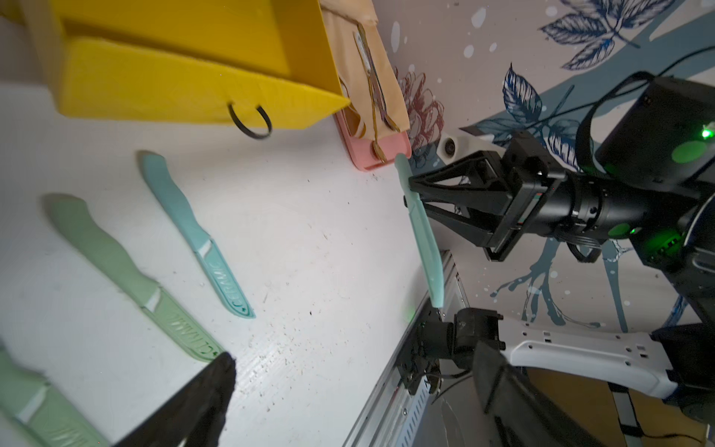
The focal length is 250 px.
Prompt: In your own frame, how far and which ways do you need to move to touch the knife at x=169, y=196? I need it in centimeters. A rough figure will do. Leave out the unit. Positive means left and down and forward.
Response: (+17, +0, +15)

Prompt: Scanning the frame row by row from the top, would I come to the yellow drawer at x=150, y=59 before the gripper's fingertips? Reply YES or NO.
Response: YES

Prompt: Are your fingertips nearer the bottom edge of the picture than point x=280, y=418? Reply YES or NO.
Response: NO

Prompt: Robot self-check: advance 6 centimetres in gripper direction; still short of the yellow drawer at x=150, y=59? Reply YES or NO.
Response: YES

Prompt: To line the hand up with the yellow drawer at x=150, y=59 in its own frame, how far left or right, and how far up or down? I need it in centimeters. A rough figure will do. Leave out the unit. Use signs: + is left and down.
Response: (+10, -10)

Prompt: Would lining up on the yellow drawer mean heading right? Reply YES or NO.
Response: NO

